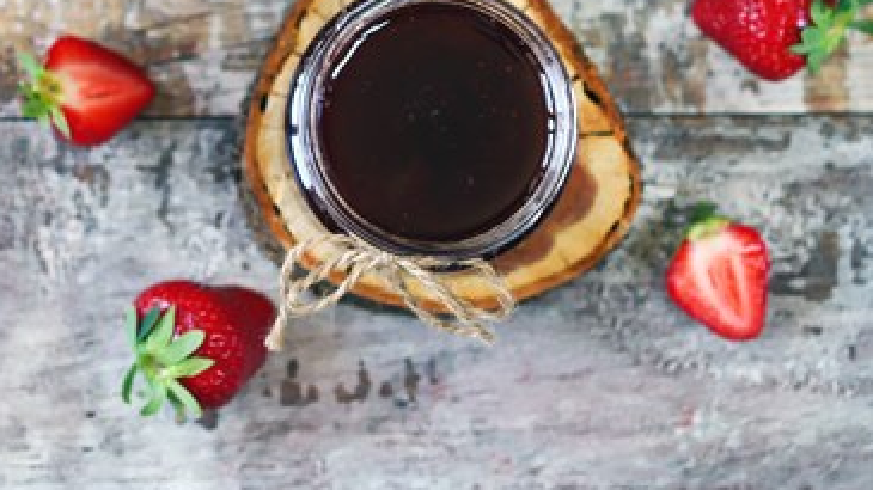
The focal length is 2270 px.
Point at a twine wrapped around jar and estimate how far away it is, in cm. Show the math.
Position in the image: (398, 280)
Edges: (281, 276), (515, 299)
Apparent size = √((515 − 281)² + (299 − 276)²) = 235 px
Real size ≈ 6.2 cm
Depth = focal length × real size ÷ apparent size = 2270 × 6.2 ÷ 235 = 59.9 cm
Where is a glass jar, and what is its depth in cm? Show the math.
Position in the image: (431, 123)
Edges: (290, 94), (572, 151)
Apparent size = √((572 − 290)² + (151 − 94)²) = 288 px
Real size ≈ 7.5 cm
Depth = focal length × real size ÷ apparent size = 2270 × 7.5 ÷ 288 = 59.1 cm
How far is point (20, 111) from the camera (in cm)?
65.3
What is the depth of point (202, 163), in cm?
65.6
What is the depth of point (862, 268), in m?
0.662
